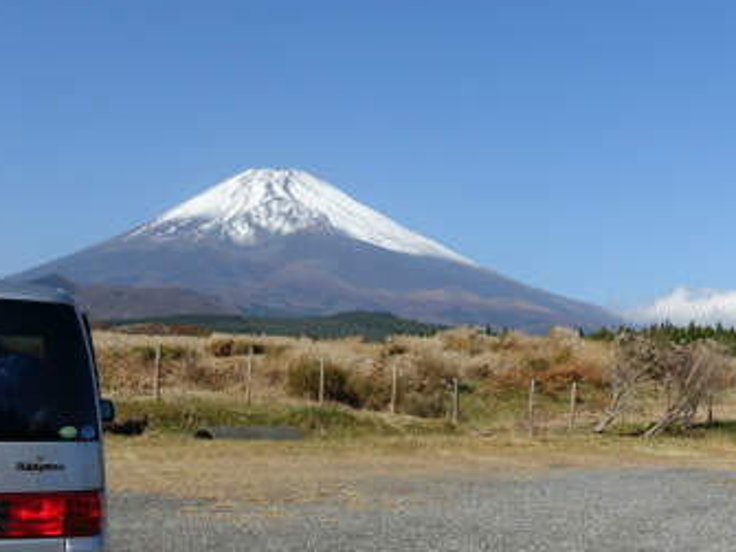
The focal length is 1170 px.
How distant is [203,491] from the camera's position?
46.0ft

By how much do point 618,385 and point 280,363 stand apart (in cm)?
1309

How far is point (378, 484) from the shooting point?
15.3m

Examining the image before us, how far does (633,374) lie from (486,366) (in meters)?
16.8

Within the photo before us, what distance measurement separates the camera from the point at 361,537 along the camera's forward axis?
10382mm

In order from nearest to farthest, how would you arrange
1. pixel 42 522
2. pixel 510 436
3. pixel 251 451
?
pixel 42 522, pixel 251 451, pixel 510 436

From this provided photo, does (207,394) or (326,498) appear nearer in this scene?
(326,498)

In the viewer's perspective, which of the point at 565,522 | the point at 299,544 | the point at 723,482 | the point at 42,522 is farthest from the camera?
the point at 723,482

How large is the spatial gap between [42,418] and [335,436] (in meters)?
21.9

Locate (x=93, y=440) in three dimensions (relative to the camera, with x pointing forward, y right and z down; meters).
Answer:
(4.73, -1.12, 0.67)

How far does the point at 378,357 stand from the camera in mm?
46161

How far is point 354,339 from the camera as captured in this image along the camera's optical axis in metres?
59.6

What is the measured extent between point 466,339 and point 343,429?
3060 centimetres

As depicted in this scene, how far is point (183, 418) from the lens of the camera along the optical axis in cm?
2618

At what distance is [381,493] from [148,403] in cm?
1378

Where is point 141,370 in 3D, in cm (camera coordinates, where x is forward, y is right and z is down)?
(3510, -685, 286)

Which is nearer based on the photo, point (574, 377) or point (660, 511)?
point (660, 511)

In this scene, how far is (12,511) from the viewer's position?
453 centimetres

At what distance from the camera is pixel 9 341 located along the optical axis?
4818mm

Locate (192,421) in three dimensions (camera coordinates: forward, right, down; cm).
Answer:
(2624, -396, 325)

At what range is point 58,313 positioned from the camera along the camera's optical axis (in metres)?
4.86

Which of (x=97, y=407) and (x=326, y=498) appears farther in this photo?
(x=326, y=498)

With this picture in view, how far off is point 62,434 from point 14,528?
1.34 ft
